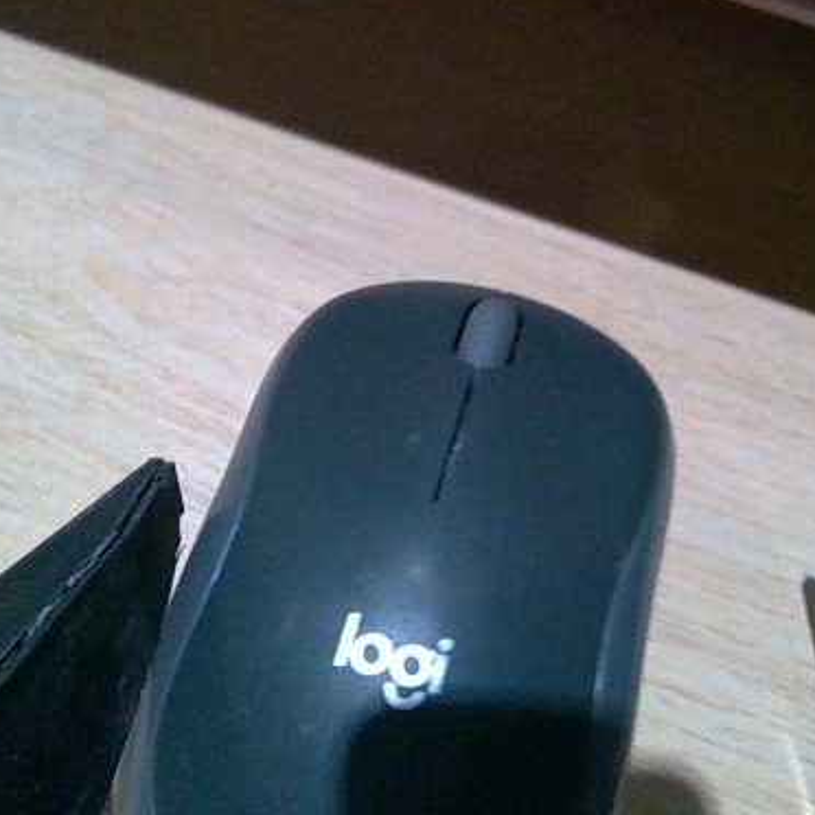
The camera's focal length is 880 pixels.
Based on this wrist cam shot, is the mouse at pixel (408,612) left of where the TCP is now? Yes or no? Yes.
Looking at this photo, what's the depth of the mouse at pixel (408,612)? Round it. About 9 cm.
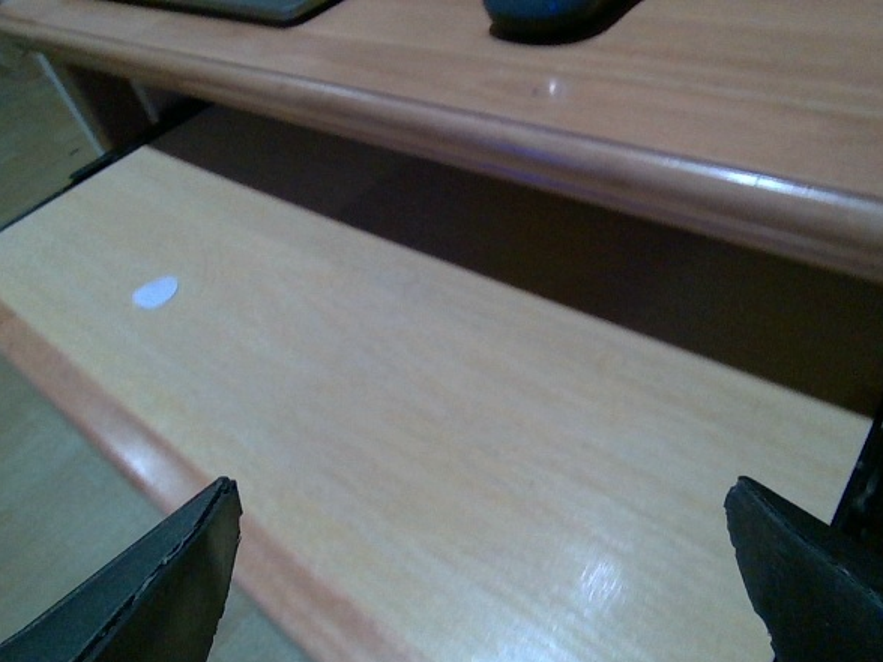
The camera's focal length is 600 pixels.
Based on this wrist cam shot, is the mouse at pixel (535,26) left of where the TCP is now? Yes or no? No.
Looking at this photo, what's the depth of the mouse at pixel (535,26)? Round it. About 26 cm.
